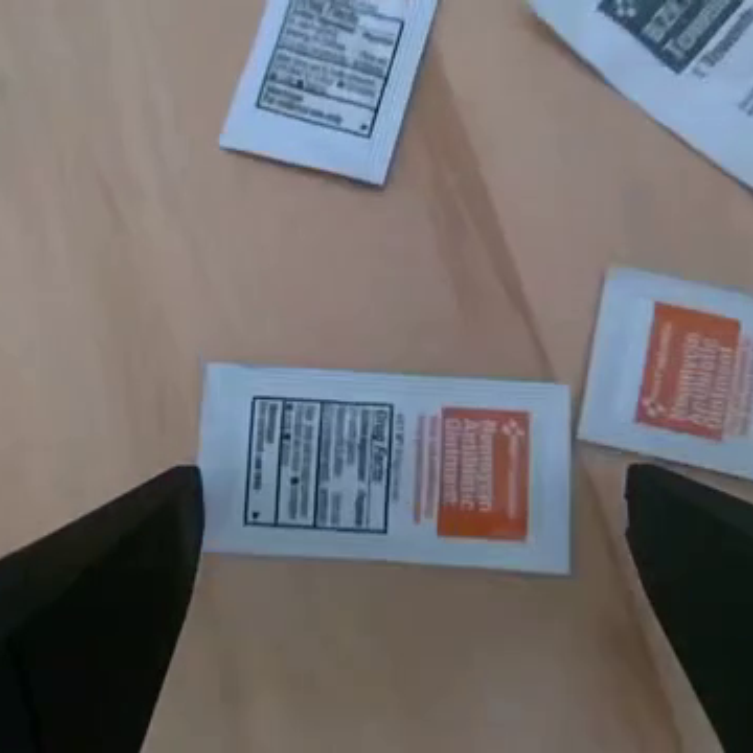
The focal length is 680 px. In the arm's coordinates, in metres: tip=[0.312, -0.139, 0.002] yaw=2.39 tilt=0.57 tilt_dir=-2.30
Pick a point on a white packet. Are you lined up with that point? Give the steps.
White packet: pixel (369, 467)
Going straight down, the gripper lands at: (419, 502)
Offset right in the image ≈ -0.008 m
Offset up in the image ≈ 0.006 m
Image right, in the arm's axes = (cos(yaw), sin(yaw)) = (cos(2.39), sin(2.39)) = (-0.731, 0.683)
Image up, in the arm's axes = (-sin(yaw), cos(yaw)) = (-0.683, -0.731)
Move = offset right × image right + offset up × image up = -0.008 × (-0.731, 0.683) + 0.006 × (-0.683, -0.731) = (0.002, -0.010) m
Goal = tip + move = (0.312, -0.139) + (0.002, -0.010) = (0.314, -0.149) m
Length of the move = √(0.002² + (-0.010)²) = 0.010 m
Lined up (within 0.02 m)? 0.010 < 0.02, so yes
